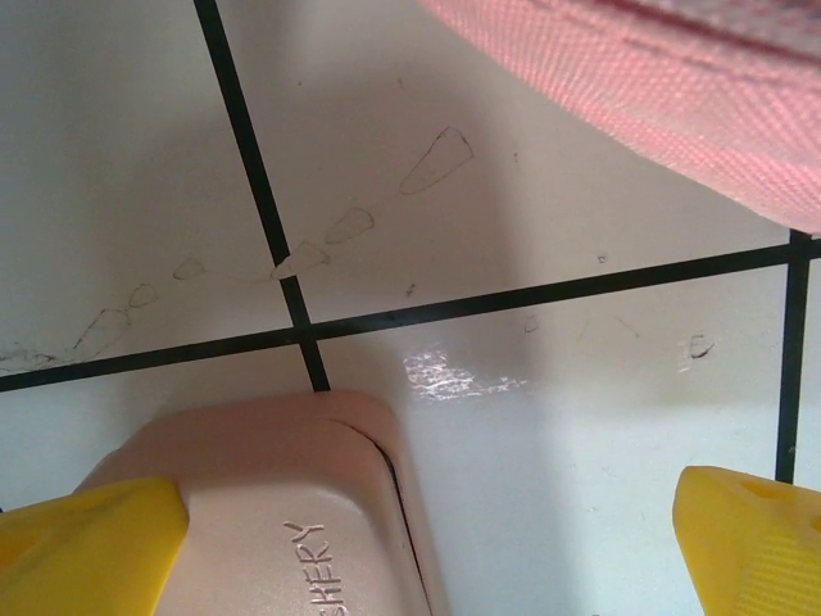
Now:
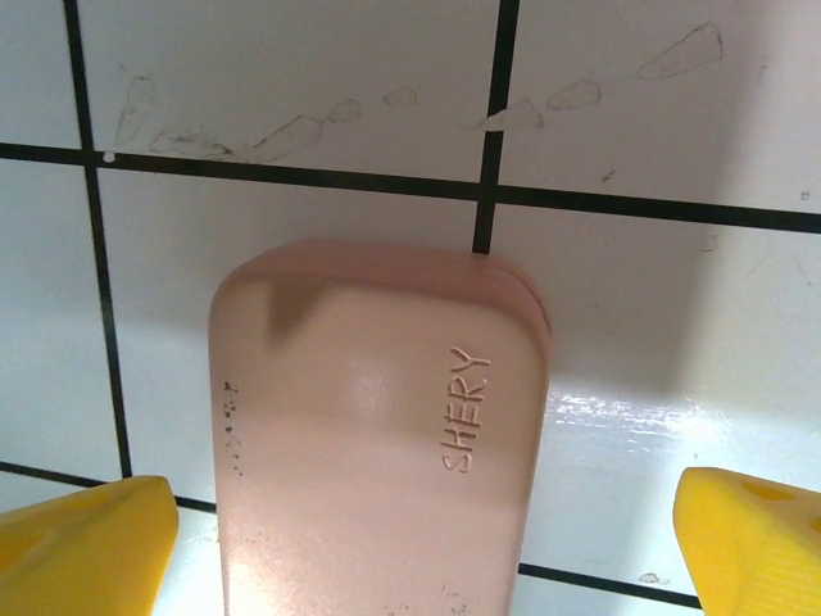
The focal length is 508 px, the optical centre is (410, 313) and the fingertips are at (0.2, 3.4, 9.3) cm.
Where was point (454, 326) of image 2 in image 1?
[276, 504]
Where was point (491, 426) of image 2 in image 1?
[351, 578]
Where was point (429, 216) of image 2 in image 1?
[260, 368]
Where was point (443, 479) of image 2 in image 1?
out of view
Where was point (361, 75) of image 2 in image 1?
[142, 259]
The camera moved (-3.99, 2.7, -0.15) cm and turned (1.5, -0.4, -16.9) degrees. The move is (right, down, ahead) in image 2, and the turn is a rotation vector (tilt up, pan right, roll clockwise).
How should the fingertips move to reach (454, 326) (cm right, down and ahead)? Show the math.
Match in image 1: (276, 504)
Lens distortion: small
With the camera's turn undone = (276, 504) rotated by (-1.5, 0.4, 16.9) degrees = (227, 471)
Shift in x = 227 - 454 = -227 px
Pixels from centre = 227 - 410 = -183 px
Depth = (focal length * move right - pixels from centre * move ahead) / shift = (508 * (-3.99) - (-183) * (-0.15)) / (-227) = (-2026.92 - 27.45) / (-227) = -2054.37 / (-227) = 9.1 cm
Right of the camera = (x - centre x) * depth / focal length = (454 - 410) * 9.1 / 508 = 0.8 cm
Down from the camera = (y - centre y) * depth / focal length = (326 - 313) * 9.1 / 508 = 0.2 cm
From the fingertips = (right, down, depth) - fingertips = (0.8, 0.2, 9.1) - (0.2, 3.4, 9.3) = (0.6, -3.2, -0.2) cm
Between the fingers? no
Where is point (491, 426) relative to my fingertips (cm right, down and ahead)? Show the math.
Match in image 1: (351, 578)
Lens distortion: small
With the camera's turn undone = (351, 578) rotated by (-1.5, 0.4, 16.9) degrees = (276, 566)
Shift in x = 276 - 491 = -215 px
Pixels from centre = 276 - 410 = -134 px
Depth = (focal length * move right - pixels from centre * move ahead) / shift = (508 * (-3.99) - (-134) * (-0.15)) / (-215) = (-2026.92 - 20.1) / (-215) = -2047.02 / (-215) = 9.5 cm
Right of the camera = (x - centre x) * depth / focal length = (491 - 410) * 9.5 / 508 = 1.5 cm
Down from the camera = (y - centre y) * depth / focal length = (426 - 313) * 9.5 / 508 = 2.1 cm
From the fingertips = (right, down, depth) - fingertips = (1.5, 2.1, 9.5) - (0.2, 3.4, 9.3) = (1.3, -1.3, 0.2) cm
Between the fingers? maybe
